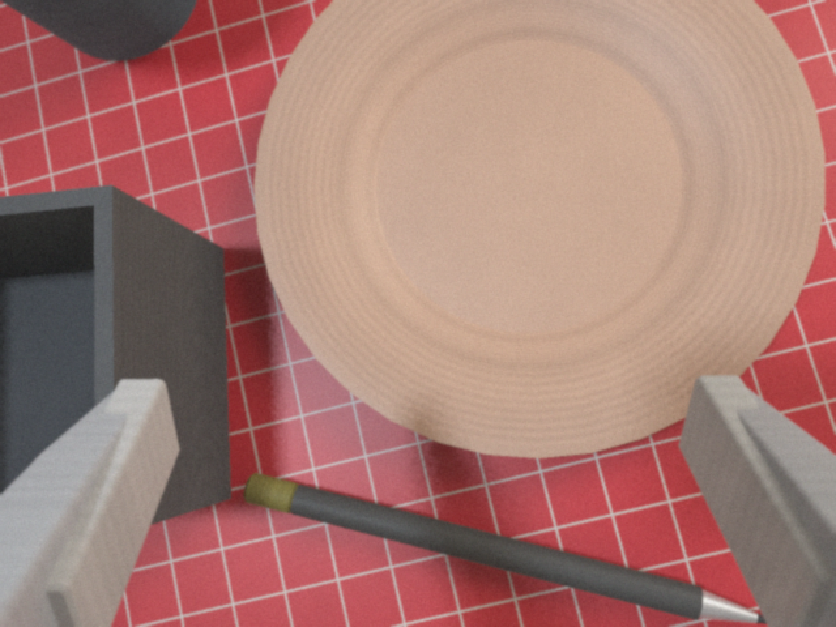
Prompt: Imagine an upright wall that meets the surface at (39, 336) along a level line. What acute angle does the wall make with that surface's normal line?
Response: 0°.

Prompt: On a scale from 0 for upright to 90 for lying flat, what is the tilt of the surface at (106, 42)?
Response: 6°.

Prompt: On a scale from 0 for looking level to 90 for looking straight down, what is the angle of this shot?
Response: 80°.

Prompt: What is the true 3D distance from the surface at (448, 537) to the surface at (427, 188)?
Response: 10.2 cm.

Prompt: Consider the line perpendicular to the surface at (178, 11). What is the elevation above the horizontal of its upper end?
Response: 6°.

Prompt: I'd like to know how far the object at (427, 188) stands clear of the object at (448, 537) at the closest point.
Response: 2.3 cm.

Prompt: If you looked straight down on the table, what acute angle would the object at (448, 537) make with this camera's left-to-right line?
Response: 13°.

